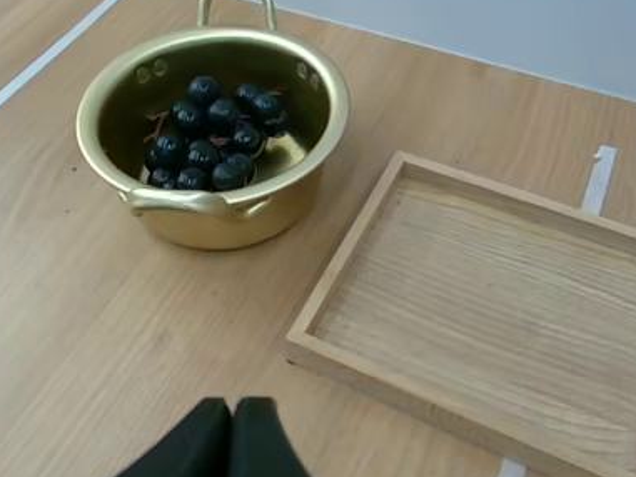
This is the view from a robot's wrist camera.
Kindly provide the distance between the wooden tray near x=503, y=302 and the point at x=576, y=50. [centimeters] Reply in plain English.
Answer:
About 23 cm, straight-line.
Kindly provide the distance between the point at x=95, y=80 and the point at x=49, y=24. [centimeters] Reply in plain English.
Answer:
About 21 cm, straight-line.
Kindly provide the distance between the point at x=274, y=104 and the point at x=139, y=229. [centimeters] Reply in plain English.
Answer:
About 12 cm, straight-line.
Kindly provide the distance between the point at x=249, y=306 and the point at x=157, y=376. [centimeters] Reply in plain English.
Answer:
About 7 cm, straight-line.
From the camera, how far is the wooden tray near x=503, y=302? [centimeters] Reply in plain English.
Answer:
Depth: 38 cm.
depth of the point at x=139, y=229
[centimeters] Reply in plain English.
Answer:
43 cm.
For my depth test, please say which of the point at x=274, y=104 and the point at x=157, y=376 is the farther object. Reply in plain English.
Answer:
I think the point at x=274, y=104.
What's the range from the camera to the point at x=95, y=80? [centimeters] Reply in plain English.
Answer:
The depth is 41 cm.
